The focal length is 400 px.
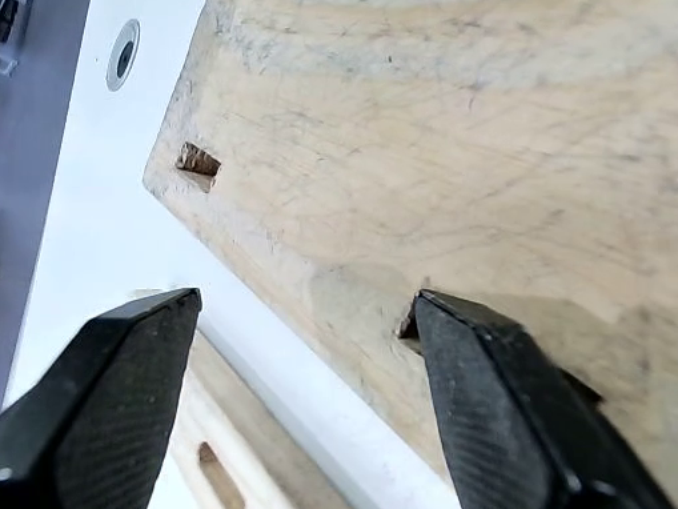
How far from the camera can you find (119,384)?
0.061 m

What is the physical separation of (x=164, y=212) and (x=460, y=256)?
169 mm

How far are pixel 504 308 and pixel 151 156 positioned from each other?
7.95 inches

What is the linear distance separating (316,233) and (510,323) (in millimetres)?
75

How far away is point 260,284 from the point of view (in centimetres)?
14.8

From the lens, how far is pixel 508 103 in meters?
0.104

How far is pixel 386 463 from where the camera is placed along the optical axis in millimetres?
109

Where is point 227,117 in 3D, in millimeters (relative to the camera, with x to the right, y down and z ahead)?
(-49, -59, 178)

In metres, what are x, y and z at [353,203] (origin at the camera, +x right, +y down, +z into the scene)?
(0.004, -0.015, 0.123)

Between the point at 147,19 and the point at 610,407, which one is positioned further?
the point at 147,19

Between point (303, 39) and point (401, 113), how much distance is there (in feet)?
0.192

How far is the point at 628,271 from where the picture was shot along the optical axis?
0.084 metres

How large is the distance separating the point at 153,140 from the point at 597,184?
8.96 inches

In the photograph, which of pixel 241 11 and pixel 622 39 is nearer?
pixel 622 39

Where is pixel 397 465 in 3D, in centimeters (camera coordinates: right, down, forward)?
(1.6, 5.7, 10.7)

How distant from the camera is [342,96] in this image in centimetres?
13.5

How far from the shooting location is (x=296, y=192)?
142 millimetres

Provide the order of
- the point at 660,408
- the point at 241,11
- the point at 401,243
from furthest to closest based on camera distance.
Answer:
the point at 241,11, the point at 401,243, the point at 660,408

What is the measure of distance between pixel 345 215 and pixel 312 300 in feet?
0.097

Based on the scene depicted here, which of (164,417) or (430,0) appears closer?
(164,417)

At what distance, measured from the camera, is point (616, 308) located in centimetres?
8.4

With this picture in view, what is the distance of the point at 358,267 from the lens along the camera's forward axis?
0.116 meters

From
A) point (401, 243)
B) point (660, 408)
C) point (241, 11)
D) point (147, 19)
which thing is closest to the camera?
point (660, 408)
